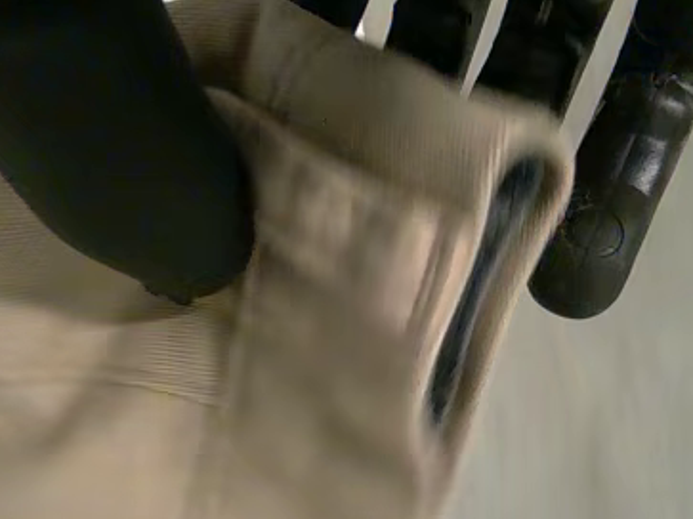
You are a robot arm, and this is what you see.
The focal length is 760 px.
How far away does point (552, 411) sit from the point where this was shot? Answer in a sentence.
Point (552, 411) sits about 0.624 m away.
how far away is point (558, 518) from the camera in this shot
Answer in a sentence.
Point (558, 518) sits about 0.611 m away.
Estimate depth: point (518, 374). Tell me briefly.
Looks like 0.640 m.
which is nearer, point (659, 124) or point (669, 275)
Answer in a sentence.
Point (659, 124) is closer to the camera.
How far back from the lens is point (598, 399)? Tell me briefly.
Around 0.609 m.
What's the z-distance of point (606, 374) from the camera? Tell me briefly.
0.610 m, roughly.
